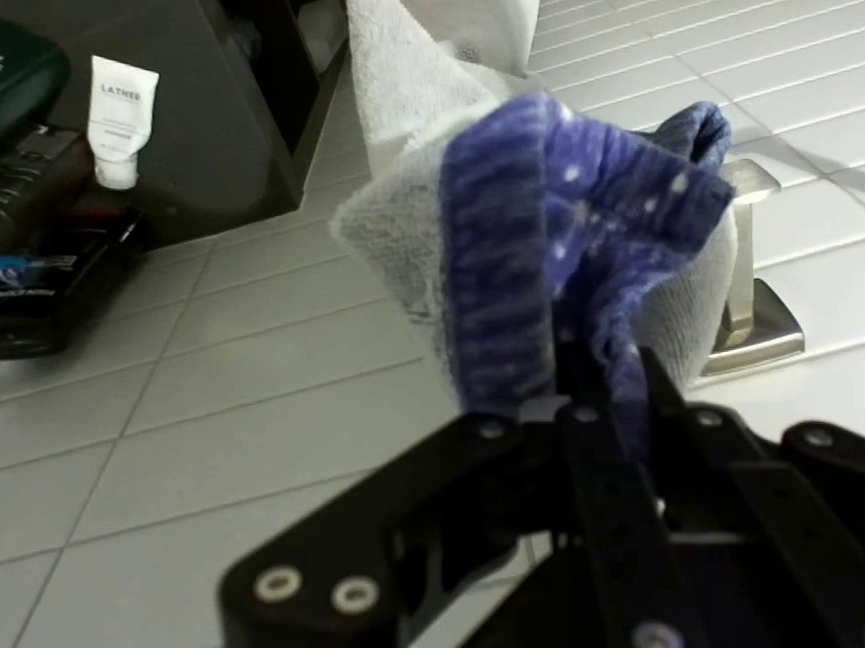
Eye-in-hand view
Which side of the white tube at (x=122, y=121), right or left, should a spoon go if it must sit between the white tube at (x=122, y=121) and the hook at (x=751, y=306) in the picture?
Right

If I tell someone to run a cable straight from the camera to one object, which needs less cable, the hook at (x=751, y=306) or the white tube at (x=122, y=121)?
The hook

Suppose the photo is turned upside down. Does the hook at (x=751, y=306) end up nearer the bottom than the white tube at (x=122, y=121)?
No

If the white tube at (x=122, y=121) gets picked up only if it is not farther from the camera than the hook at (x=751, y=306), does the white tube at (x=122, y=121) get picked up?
No

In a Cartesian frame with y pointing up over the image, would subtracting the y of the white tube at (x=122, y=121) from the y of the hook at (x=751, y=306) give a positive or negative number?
Negative

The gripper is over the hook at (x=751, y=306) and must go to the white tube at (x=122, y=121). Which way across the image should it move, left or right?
Left

